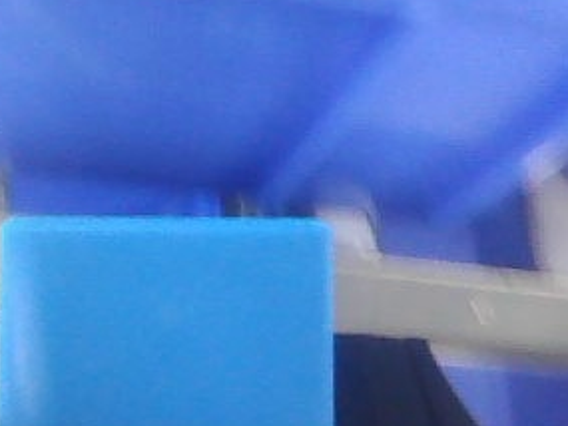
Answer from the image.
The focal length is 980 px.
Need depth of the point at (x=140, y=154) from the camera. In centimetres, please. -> about 33.2 cm
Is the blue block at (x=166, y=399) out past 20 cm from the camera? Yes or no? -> no
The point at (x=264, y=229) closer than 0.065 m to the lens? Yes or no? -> no
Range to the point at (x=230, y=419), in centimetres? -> about 9.8 cm
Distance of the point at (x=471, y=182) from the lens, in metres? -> about 0.375 m
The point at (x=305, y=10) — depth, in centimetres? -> about 23.7 cm
